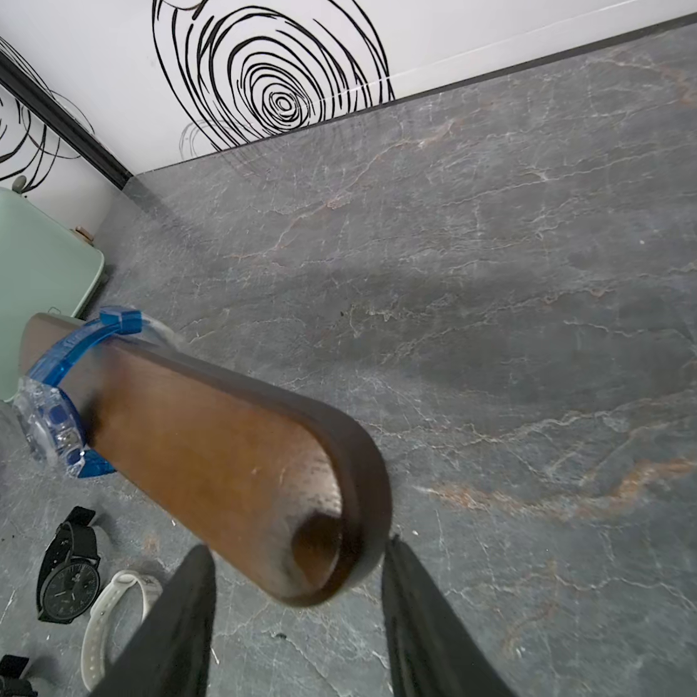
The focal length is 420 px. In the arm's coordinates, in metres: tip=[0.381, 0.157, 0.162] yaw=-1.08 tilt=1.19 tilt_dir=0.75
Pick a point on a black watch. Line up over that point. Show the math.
Black watch: pixel (67, 585)
Spot straight below the gripper: (301, 562)
Offset right in the picture ≈ -0.294 m
Offset up in the picture ≈ 0.027 m, after correcting for the viewing angle (in raw pixels, the point is below the landing spot)
Picture right, in the arm's axes = (cos(yaw), sin(yaw)) = (cos(-1.08), sin(-1.08)) = (0.471, -0.882)
Picture up, in the arm's axes = (-sin(yaw), cos(yaw)) = (0.882, 0.471)
Move = offset right · picture right + offset up · picture up = -0.294 · (0.471, -0.882) + 0.027 · (0.882, 0.471) = (-0.115, 0.272) m
New position = tip + move = (0.381, 0.157) + (-0.115, 0.272) = (0.266, 0.429) m
Distance to move = √((-0.115)² + 0.272²) = 0.295 m
Already lined up (within 0.02 m)? 0.295 ≥ 0.02, so no
